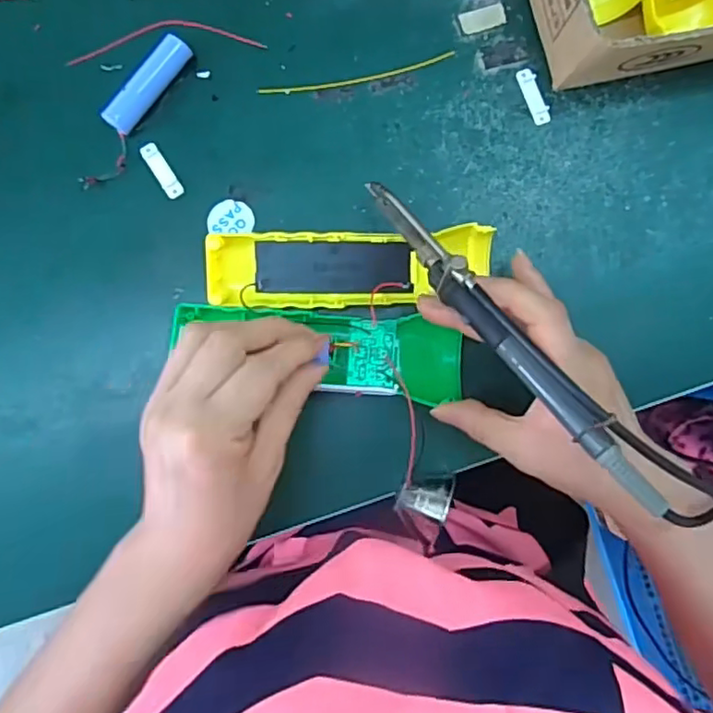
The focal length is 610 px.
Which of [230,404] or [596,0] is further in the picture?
[596,0]

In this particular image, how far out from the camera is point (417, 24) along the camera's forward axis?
14.45 inches

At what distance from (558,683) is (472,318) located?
147 mm

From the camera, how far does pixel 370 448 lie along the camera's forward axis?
39.1 cm

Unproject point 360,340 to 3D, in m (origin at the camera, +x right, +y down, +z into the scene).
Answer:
(0.003, -0.013, 0.343)

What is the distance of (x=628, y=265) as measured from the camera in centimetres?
36.8

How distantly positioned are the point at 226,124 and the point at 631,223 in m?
0.261

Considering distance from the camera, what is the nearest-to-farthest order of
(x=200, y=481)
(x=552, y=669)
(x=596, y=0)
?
(x=552, y=669)
(x=200, y=481)
(x=596, y=0)

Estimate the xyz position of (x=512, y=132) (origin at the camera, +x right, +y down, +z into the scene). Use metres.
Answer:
(0.099, -0.145, 0.367)

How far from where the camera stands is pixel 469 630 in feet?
0.811

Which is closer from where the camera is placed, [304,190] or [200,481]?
[200,481]

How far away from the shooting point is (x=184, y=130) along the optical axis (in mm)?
368

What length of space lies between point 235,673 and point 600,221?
0.303 metres

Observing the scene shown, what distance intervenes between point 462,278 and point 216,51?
22.5cm

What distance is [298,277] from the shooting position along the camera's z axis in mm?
362

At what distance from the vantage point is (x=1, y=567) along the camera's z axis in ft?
1.353

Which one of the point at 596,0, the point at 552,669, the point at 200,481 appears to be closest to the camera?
the point at 552,669

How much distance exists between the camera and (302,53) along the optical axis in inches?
14.48

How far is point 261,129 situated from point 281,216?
5.8 cm

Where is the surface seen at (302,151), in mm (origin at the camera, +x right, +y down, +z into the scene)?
(-34, -131, 368)

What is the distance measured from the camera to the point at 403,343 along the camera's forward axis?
36.5cm

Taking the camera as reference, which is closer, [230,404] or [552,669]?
[552,669]

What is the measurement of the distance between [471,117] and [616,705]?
0.304 metres
